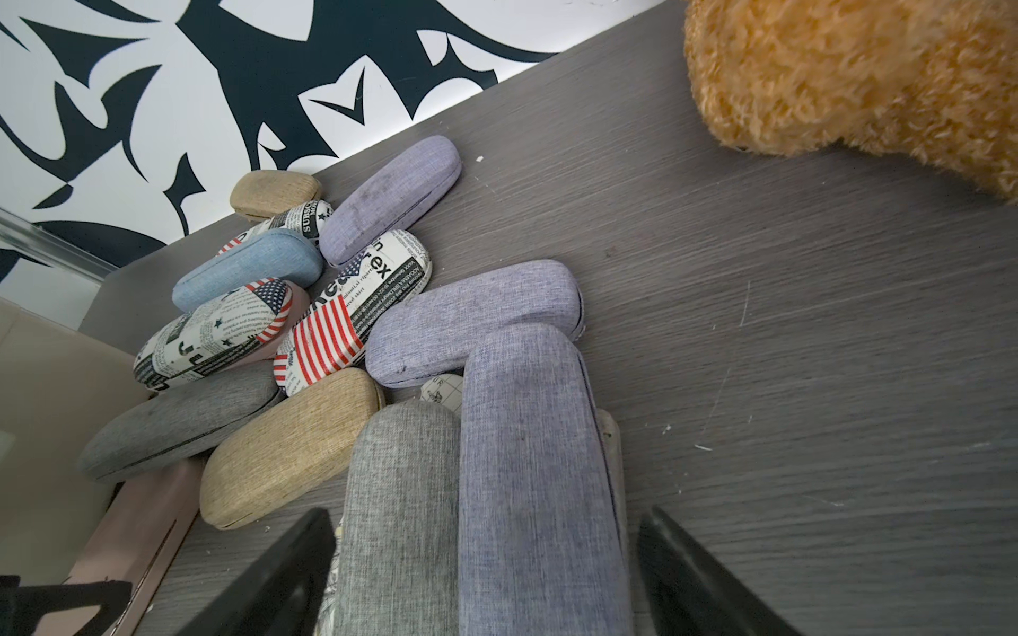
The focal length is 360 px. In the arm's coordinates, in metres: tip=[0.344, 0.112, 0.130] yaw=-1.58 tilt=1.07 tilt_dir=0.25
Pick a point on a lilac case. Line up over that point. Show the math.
Lilac case: pixel (535, 468)
Going straight down, the gripper lands at: (548, 532)
Error right in the image ≈ -0.003 m
Error up in the image ≈ 0.021 m
Image right, in the arm's axes = (cos(yaw), sin(yaw)) = (cos(-1.58), sin(-1.58)) = (-0.009, -1.000)
Image up, in the arm's axes = (-sin(yaw), cos(yaw)) = (1.000, -0.009)
Move = error right * image right + error up * image up = -0.003 * (-0.009, -1.000) + 0.021 * (1.000, -0.009) = (0.021, 0.003) m
New position = tip + move = (0.344, 0.112) + (0.021, 0.003) = (0.365, 0.115) m
Distance to move = sqrt(0.021^2 + 0.003^2) = 0.021 m
Lined up already (within 0.02 m)? 0.021 >= 0.02, so no
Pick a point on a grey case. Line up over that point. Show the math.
Grey case: pixel (402, 523)
Going straight down, the gripper lands at: (548, 532)
Error right in the image ≈ -0.064 m
Error up in the image ≈ 0.003 m
Image right, in the arm's axes = (cos(yaw), sin(yaw)) = (cos(-1.58), sin(-1.58)) = (-0.009, -1.000)
Image up, in the arm's axes = (-sin(yaw), cos(yaw)) = (1.000, -0.009)
Move = error right * image right + error up * image up = -0.064 * (-0.009, -1.000) + 0.003 * (1.000, -0.009) = (0.004, 0.064) m
New position = tip + move = (0.344, 0.112) + (0.004, 0.064) = (0.348, 0.176) m
Distance to move = sqrt(0.004^2 + 0.064^2) = 0.064 m
Lined up already (within 0.02 m)? 0.064 >= 0.02, so no
